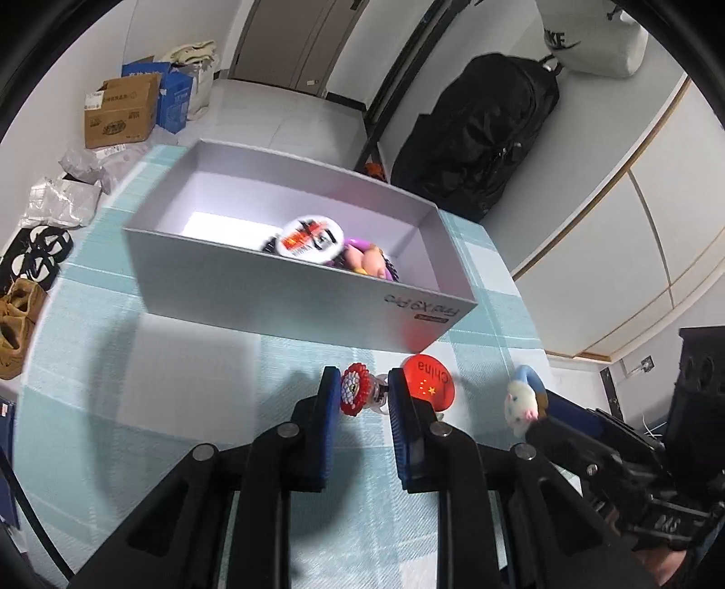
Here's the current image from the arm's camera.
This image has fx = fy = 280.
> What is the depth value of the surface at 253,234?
186mm
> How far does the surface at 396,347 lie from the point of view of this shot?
176mm
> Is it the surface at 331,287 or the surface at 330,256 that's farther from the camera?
The surface at 330,256
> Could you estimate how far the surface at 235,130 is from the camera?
1039mm
